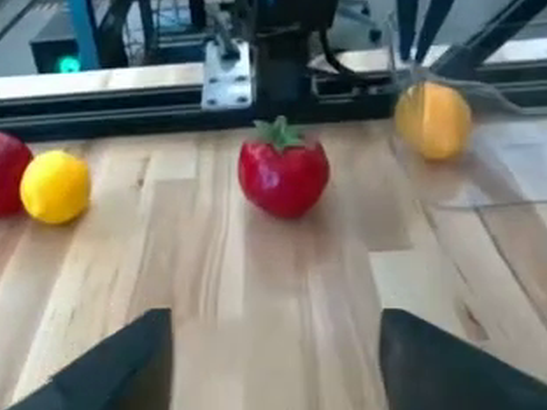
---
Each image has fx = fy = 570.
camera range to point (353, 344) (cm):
33.3
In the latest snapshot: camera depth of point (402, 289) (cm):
37.0
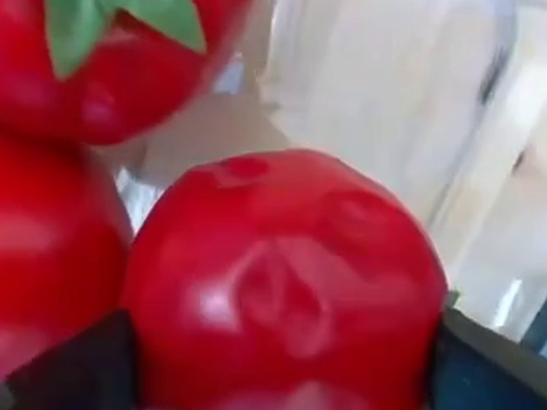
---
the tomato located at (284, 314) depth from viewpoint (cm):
8.5
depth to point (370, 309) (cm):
8.9
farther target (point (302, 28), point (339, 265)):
point (302, 28)
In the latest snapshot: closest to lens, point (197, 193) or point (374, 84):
point (197, 193)
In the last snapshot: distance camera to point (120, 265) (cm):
11.1
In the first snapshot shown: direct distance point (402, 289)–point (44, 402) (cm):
32.6
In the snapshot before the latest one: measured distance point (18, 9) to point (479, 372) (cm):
445.4
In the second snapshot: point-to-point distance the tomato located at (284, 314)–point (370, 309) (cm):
1.4
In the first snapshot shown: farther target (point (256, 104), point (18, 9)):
point (18, 9)
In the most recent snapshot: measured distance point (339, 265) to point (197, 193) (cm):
2.8
